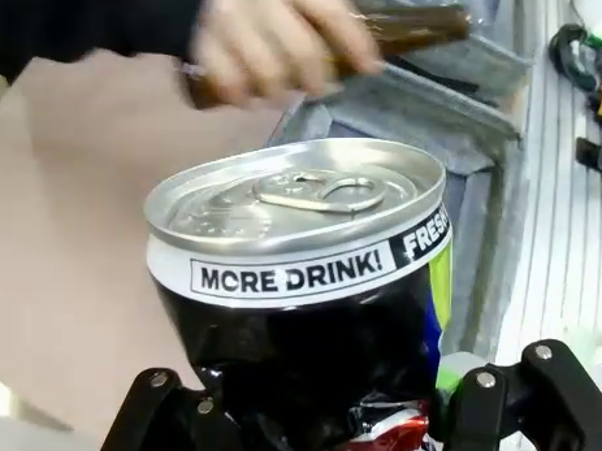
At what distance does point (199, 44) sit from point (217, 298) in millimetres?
222

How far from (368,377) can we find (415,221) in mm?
34

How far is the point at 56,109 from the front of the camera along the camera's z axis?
47.4cm

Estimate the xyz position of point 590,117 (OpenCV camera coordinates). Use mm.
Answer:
(516, -191, 716)

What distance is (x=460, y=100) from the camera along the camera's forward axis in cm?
43.0

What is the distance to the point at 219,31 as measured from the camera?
263mm

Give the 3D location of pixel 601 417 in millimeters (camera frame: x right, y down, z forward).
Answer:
(63, 42, 81)

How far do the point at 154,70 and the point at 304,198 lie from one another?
1.530 ft

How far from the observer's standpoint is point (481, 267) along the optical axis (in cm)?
39.1

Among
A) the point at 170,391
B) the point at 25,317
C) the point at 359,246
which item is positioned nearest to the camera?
the point at 359,246

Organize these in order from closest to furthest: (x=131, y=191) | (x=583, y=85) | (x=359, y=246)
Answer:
(x=359, y=246) → (x=131, y=191) → (x=583, y=85)

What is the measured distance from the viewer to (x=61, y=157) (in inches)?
17.78

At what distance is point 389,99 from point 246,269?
422mm

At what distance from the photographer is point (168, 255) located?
9.7cm

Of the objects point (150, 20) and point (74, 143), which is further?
point (74, 143)

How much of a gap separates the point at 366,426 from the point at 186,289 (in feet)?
0.16

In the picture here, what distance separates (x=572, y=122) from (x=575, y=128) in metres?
0.01

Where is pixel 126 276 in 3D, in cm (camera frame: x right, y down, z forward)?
(-15.9, 4.7, 41.0)

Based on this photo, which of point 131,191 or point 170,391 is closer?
point 170,391

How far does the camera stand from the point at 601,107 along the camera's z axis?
69.3 cm

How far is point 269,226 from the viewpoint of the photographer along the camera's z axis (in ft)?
0.31

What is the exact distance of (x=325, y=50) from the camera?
0.901ft

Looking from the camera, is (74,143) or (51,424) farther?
(74,143)
